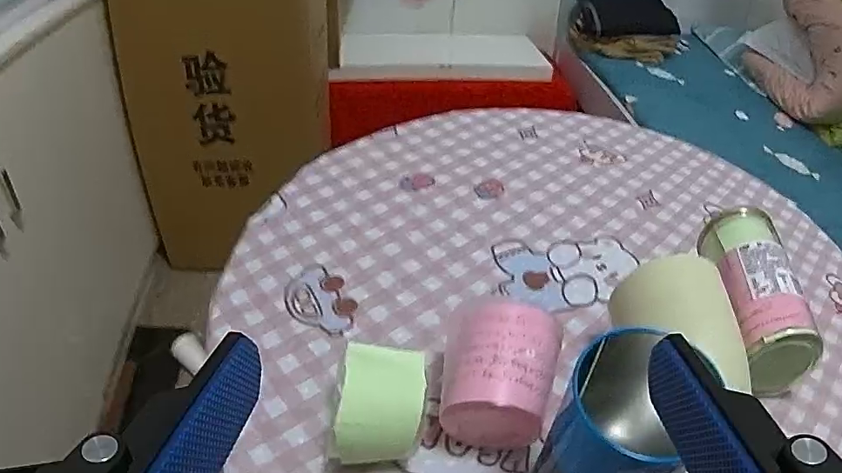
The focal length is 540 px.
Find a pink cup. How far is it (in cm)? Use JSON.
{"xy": [504, 345], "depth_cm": 27.1}
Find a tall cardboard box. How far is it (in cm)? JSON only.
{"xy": [218, 19], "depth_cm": 94.9}
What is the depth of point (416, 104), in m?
1.493
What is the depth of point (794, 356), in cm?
27.8
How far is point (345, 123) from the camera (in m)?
1.482
